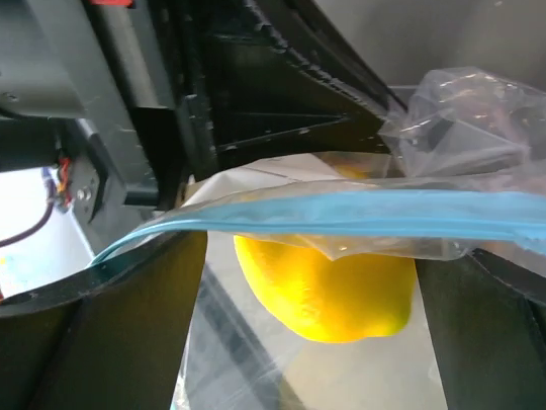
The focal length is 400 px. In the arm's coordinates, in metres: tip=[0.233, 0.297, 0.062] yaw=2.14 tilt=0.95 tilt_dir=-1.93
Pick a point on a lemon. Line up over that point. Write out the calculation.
Lemon: pixel (324, 294)
Spot straight below the gripper: (378, 200)
Error right in the picture ~ 0.013 m (measured in the arm's xy plane; from this camera angle, the point appears left of the landing spot)
Error up in the picture ~ -0.022 m
Picture right, in the arm's axes = (cos(yaw), sin(yaw)) = (cos(2.14), sin(2.14)) = (-0.539, 0.842)
Picture up, in the arm's axes = (-sin(yaw), cos(yaw)) = (-0.842, -0.539)
Move = error right * picture right + error up * picture up = 0.013 * (-0.539, 0.842) + (-0.022) * (-0.842, -0.539) = (0.012, 0.023) m
Goal = tip + move = (0.233, 0.297) + (0.012, 0.023) = (0.245, 0.320) m
Length of the move = sqrt(0.012**2 + 0.023**2) = 0.026 m
Lined up before the move (within 0.02 m)? 0.026 >= 0.02, so no
